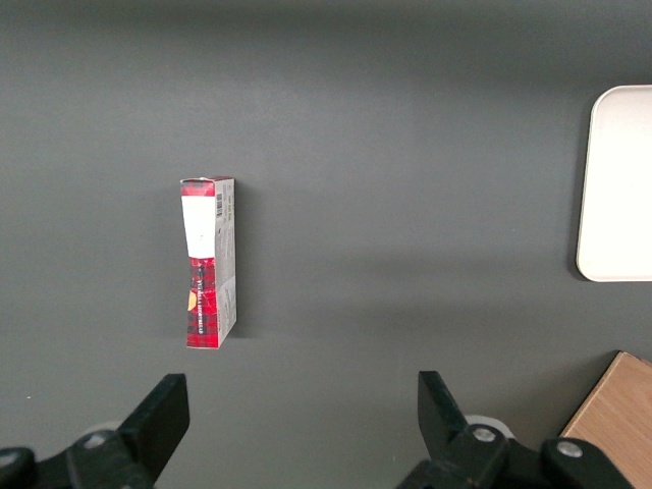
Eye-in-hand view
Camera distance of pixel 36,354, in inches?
22.1
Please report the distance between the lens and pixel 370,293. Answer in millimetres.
552
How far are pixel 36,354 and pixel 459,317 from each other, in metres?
0.606
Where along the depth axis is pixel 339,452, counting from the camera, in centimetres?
59.7
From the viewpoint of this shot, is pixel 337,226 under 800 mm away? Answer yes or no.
yes
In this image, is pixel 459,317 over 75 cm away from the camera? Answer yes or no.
no
